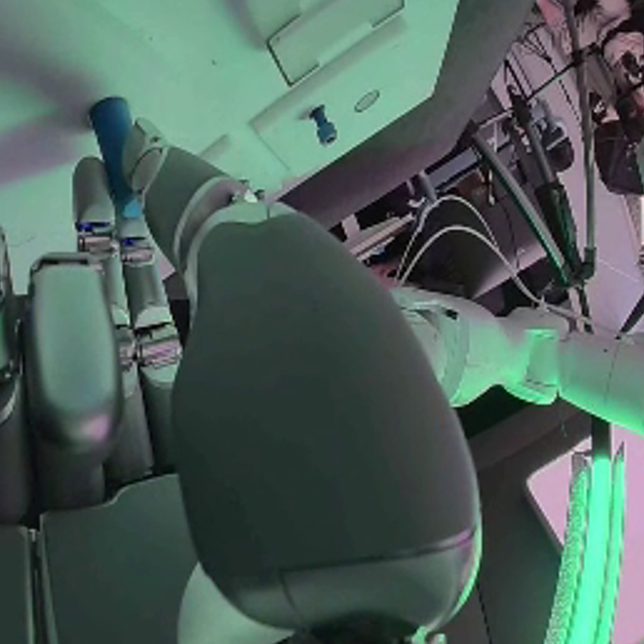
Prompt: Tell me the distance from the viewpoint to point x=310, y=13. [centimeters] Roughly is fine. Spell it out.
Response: Eleven centimetres

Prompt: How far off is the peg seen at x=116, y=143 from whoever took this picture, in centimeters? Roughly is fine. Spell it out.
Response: Ten centimetres

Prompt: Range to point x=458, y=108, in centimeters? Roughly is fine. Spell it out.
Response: Forty-three centimetres

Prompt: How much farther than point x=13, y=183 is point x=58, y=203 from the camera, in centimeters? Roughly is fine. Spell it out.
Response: Four centimetres

